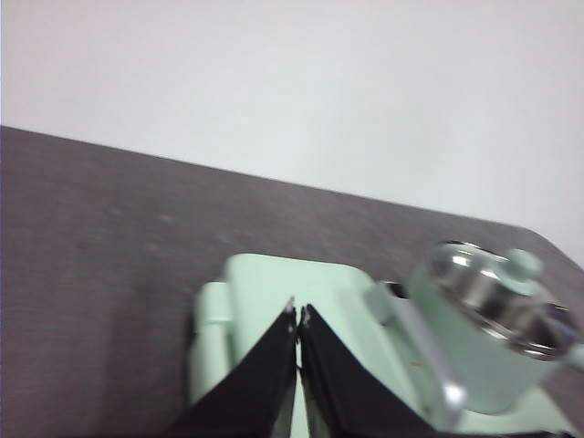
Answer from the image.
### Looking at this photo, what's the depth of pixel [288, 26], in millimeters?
669 millimeters

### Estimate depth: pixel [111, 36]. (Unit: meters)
0.604 meters

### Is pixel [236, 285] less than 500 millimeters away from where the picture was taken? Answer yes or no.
Yes

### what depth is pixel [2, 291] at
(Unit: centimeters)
38.5 centimeters

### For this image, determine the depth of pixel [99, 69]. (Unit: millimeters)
623 millimeters

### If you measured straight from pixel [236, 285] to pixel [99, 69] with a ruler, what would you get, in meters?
0.446 meters

